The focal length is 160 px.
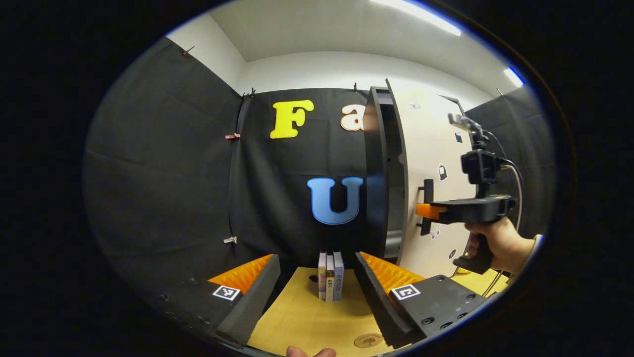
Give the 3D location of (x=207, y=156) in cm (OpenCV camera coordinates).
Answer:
(-57.6, -14.1, 69.5)

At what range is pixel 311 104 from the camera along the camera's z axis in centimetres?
97.7

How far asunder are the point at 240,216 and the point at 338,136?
844 millimetres

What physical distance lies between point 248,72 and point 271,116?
706 mm

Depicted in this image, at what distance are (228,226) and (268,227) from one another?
10.21 inches

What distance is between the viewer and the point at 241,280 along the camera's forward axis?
0.290 feet

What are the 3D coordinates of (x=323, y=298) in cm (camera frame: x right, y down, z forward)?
(3.5, 61.1, 53.4)

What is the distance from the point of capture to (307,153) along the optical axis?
0.947 metres

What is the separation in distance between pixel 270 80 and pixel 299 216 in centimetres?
120.9

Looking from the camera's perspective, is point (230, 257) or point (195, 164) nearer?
point (195, 164)

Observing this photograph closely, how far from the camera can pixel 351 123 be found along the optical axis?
0.965 m

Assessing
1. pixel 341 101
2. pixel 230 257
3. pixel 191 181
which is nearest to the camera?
pixel 191 181

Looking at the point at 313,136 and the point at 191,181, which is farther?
the point at 313,136

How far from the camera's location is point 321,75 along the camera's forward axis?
100.0cm

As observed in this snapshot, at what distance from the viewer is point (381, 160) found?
17.65 inches

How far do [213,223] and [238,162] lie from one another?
45.4cm

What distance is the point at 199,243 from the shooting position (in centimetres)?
57.4

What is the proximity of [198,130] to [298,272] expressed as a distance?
1.076m

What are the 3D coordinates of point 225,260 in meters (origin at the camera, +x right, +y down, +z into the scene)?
(-0.550, 0.551, 0.736)

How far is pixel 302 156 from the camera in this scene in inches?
37.24

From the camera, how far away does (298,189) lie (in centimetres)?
92.8

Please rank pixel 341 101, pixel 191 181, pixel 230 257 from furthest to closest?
pixel 341 101 > pixel 230 257 > pixel 191 181
